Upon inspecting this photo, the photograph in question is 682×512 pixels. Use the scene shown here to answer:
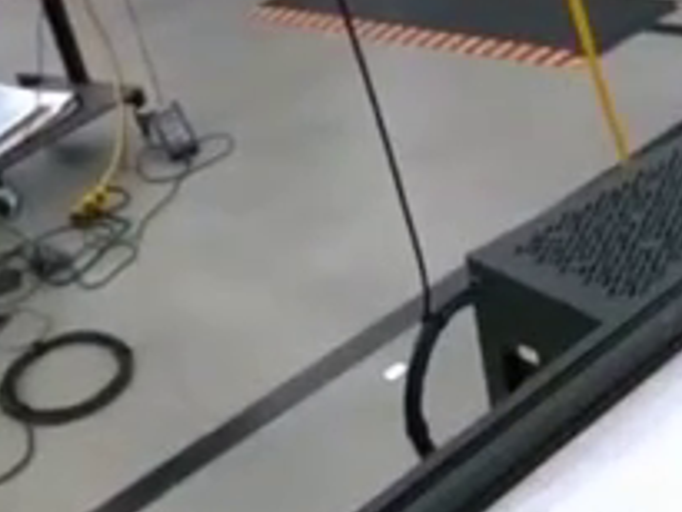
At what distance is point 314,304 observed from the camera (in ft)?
7.257

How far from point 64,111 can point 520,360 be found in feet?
7.282

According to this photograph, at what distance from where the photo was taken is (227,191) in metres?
2.761

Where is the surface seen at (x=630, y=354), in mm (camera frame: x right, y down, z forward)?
(113, 39, 425)

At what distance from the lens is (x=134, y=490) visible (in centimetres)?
180.2

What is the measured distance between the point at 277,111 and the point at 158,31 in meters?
1.099

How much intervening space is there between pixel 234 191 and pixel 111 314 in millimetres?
555

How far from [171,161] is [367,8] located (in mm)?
1108

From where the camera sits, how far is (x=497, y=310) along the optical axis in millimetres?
1102

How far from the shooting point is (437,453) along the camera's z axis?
38.6 cm

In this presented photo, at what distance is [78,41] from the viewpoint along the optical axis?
11.640 ft

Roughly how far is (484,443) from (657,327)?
0.306 ft

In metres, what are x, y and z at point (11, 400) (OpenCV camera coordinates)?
(-0.663, 0.291, 2.126)

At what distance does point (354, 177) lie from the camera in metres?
2.691

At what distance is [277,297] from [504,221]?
1.683ft

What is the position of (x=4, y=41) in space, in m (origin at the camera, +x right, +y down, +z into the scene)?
(-1.196, -0.750, 3.915)

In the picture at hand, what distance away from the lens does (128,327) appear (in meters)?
2.284

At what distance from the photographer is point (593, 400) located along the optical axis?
1.356 feet
